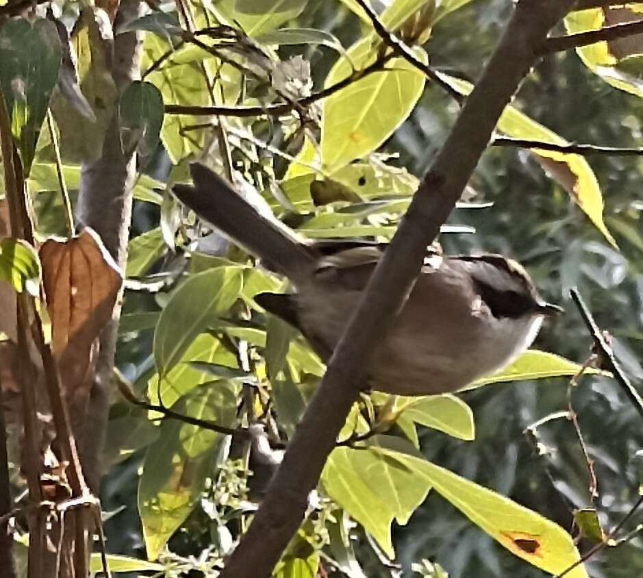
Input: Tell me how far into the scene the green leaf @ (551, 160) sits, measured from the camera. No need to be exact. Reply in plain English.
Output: Around 432 millimetres.
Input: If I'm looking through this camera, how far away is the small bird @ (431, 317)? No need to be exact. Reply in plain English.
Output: About 510 millimetres.
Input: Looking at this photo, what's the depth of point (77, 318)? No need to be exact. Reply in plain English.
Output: Close to 344 millimetres.
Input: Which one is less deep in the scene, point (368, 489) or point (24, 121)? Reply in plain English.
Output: That's point (24, 121).
